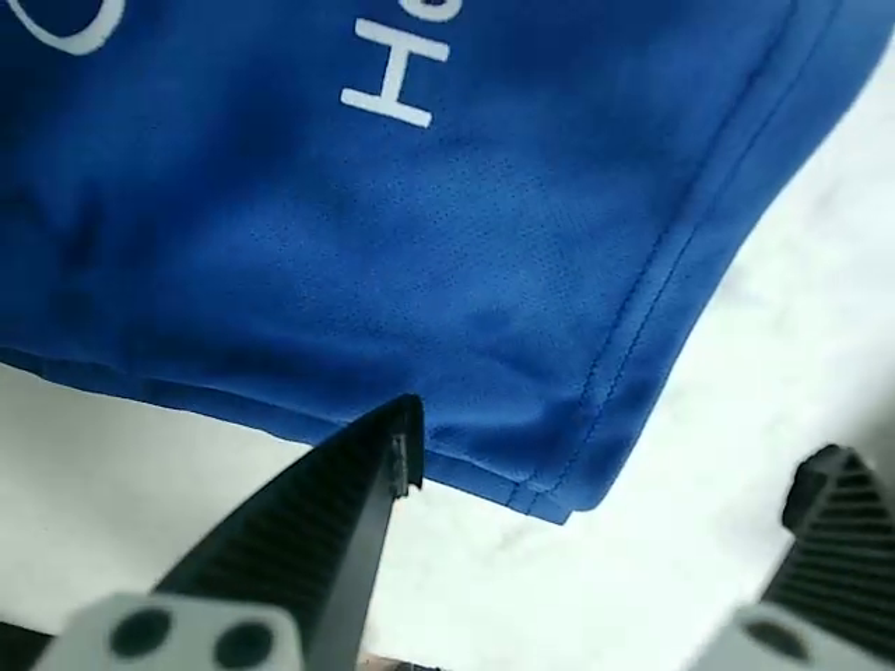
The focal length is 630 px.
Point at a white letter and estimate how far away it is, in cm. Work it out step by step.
Location: (390, 77)
Edges: (381, 114), (405, 32)
Span in pixels = √((405 - 381)² + (114 - 32)²) = 85 px
Physical span ≈ 1.7 cm
Depth = focal length × physical span / span in pixels = 630 × 1.7 / 85 = 12.6 cm
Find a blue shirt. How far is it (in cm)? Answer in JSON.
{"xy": [418, 208], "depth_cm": 14.9}
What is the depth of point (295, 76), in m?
0.134
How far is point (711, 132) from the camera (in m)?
0.135
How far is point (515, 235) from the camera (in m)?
0.150
